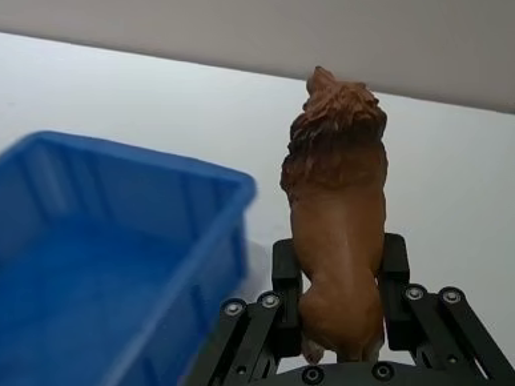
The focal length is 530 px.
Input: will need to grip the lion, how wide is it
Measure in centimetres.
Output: 2.9
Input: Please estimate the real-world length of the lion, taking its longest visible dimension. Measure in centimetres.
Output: 7.8
